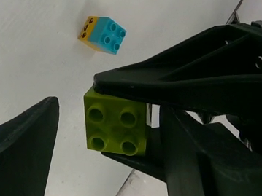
What is the projected distance from the fingertips to the cyan-on-orange brick seen at (103, 34) along the approach direction? Report lengths in inches. Leave out the unit. 5.8
How far should you strafe to line up with the cyan-on-orange brick seen at (103, 34)? Report lengths in inches. left by 0.4
How far from the tips of my gripper is the lime green brick seen at (115, 125)? Report lengths in inches. Leave out the unit. 0.6
